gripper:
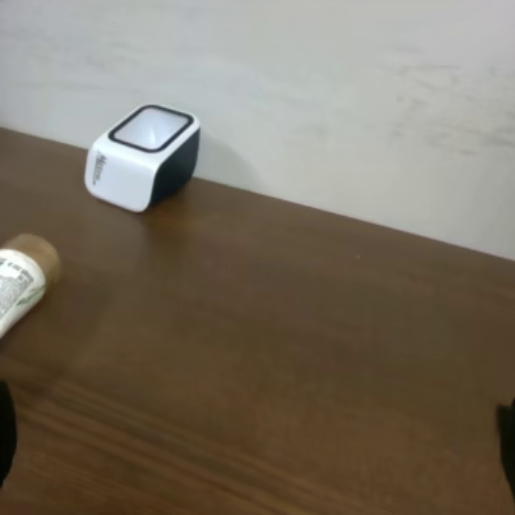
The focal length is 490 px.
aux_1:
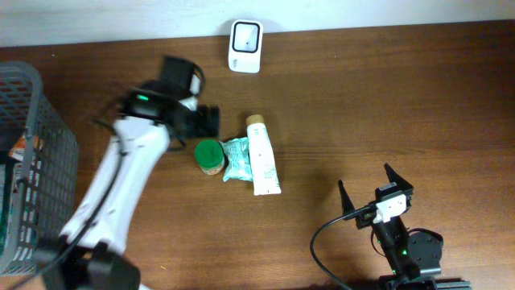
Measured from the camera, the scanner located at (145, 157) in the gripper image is 20.9 inches away.
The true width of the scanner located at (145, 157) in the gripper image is 5.0 inches.
